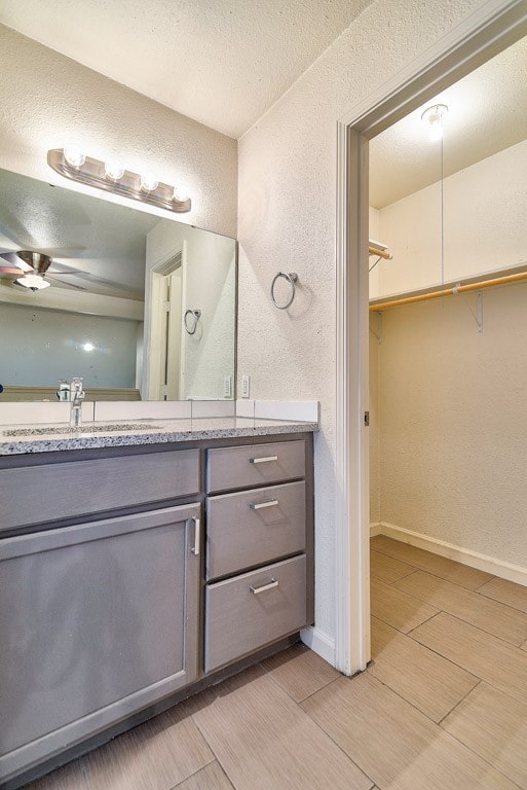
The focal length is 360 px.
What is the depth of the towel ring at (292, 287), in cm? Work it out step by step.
Endpoints: (287, 272), (278, 310)
Physical size ≈ 17.5 cm
Size in the image = √((287 - 278)² + (310 - 272)²) = 39 px
Distance = focal length × physical size / size in the image = 360 × 17.5 / 39 = 161.5 cm
